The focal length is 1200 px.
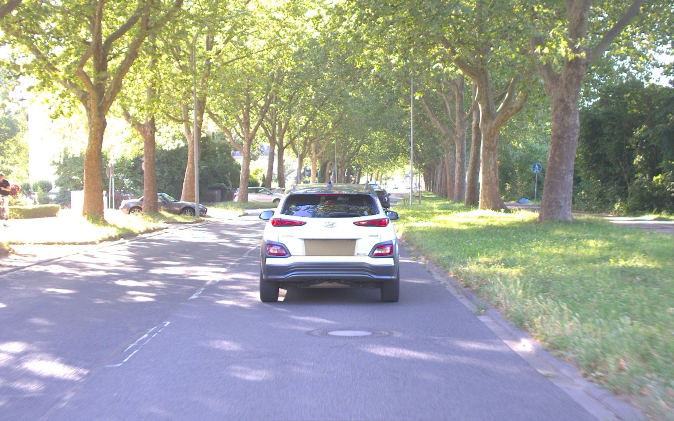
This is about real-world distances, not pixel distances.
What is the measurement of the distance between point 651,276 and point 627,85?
40.0 meters

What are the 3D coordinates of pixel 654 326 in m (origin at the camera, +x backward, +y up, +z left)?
(-11.10, -1.11, -2.95)

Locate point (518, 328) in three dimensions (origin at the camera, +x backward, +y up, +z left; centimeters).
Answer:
(-1280, -130, -196)

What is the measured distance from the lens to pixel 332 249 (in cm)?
1457

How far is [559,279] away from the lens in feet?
53.1

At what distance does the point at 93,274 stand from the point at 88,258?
4.55 meters

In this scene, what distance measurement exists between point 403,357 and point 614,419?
3.18 m

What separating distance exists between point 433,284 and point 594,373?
9.27m

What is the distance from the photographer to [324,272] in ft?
47.6

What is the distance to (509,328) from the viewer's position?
1315 cm

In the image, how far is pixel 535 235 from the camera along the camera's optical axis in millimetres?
28213

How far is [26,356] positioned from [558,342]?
15.9 ft

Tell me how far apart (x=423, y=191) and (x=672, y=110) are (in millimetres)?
29937

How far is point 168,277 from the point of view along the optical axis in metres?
20.0

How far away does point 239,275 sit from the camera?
66.0 ft

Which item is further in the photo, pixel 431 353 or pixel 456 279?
pixel 456 279

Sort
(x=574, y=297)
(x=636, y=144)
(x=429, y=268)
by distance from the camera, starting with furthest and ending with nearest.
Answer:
1. (x=636, y=144)
2. (x=429, y=268)
3. (x=574, y=297)

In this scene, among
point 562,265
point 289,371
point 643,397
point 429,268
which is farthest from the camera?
point 429,268

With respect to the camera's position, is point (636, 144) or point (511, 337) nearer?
point (511, 337)

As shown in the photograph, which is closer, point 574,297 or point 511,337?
point 511,337

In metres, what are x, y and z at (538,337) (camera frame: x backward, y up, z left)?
(-11.95, -1.30, -2.03)

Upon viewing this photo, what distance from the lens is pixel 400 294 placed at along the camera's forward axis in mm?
15016

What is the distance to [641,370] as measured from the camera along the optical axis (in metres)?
9.11
